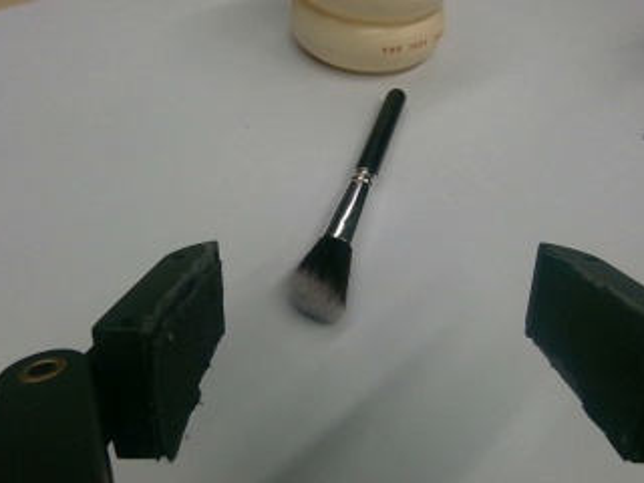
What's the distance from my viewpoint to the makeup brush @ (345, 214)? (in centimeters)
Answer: 19.8 cm or so.
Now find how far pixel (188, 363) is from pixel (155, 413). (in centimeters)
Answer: Roughly 1.2 cm in a straight line.
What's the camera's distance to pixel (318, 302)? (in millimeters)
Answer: I'd say 170 mm.
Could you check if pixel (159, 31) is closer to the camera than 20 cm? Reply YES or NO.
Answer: NO
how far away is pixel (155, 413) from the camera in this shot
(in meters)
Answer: 0.069 m.
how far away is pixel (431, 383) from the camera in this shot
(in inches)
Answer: It's about 6.3 in away.
